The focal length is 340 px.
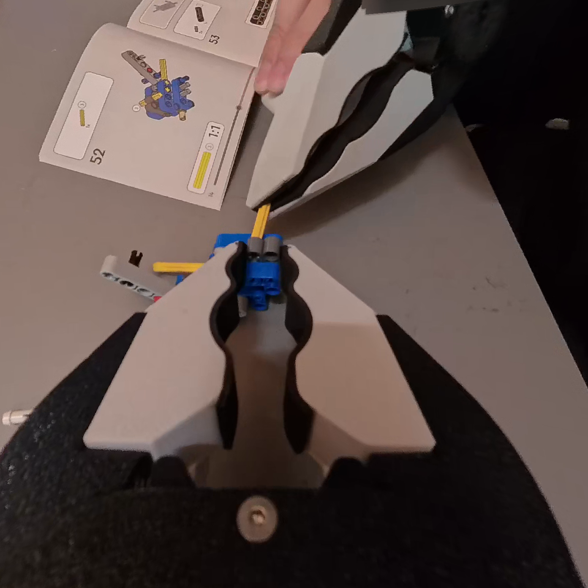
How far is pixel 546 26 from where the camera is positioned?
0.843ft

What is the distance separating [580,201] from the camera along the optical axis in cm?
21.6

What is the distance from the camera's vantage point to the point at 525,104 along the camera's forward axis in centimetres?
28.9

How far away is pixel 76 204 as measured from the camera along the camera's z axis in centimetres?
17.0

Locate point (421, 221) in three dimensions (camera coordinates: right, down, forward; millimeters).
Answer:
(79, -46, 224)

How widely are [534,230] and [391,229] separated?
0.10 meters

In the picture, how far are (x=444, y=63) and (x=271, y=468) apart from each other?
0.659ft

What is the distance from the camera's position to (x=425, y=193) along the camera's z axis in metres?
0.23

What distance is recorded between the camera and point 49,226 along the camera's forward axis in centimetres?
16.2

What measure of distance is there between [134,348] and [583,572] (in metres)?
0.21

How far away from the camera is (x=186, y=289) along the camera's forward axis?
103mm

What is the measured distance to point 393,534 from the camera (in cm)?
5.1

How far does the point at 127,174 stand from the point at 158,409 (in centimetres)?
16.1

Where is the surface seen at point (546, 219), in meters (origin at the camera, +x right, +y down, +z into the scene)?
(0.159, -0.048, 0.234)

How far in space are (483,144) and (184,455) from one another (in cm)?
31.6

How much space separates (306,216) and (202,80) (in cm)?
10.8

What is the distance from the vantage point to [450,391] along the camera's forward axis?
7.9 cm

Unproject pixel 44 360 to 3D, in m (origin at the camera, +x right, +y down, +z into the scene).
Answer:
(-0.109, 0.029, 0.138)
